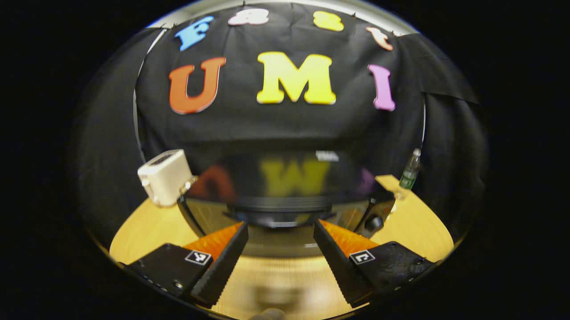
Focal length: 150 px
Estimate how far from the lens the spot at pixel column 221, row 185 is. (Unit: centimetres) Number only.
19.0
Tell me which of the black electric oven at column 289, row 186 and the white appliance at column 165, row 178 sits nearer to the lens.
black electric oven
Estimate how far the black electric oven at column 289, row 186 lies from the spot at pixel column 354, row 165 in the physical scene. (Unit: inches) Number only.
5.9
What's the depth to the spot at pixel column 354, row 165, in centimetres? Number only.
25.5
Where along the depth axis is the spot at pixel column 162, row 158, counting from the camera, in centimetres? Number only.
37.4
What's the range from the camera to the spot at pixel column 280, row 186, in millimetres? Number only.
191
